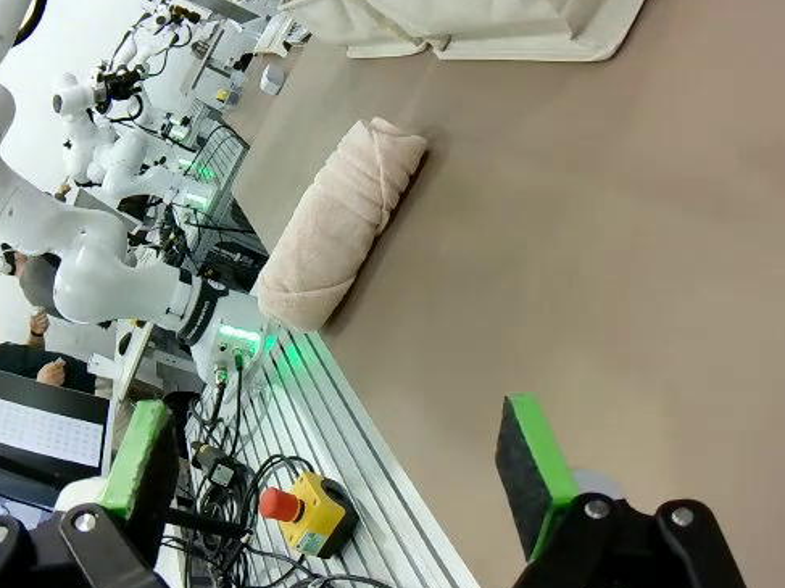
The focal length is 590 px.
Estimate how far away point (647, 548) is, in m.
0.087
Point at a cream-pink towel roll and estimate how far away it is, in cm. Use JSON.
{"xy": [344, 210], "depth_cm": 53.4}
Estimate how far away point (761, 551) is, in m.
0.178
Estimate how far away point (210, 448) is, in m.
1.015
